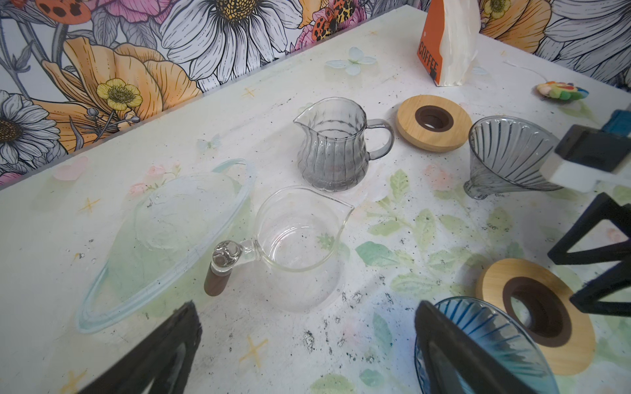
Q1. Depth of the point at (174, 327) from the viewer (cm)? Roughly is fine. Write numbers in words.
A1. Eight centimetres

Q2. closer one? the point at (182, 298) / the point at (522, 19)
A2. The point at (182, 298)

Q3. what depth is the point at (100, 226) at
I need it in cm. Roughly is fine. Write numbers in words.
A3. Thirty-two centimetres

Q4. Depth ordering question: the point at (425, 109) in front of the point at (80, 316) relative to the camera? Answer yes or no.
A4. No

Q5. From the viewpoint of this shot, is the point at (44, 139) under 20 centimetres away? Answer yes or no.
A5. No

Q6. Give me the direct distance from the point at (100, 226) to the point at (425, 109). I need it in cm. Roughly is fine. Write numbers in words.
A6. Fifty-four centimetres

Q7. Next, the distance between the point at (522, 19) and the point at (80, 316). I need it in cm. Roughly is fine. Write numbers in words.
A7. One hundred one centimetres

